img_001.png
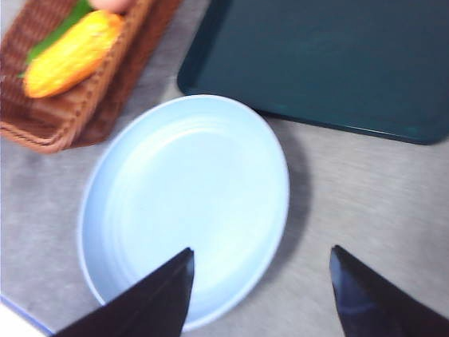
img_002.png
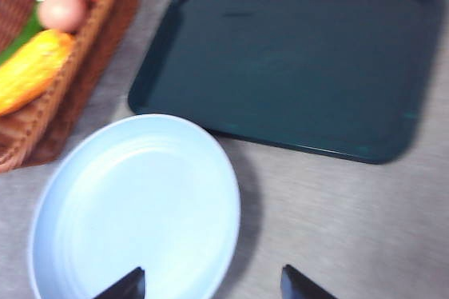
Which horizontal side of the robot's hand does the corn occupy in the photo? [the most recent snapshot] Left.
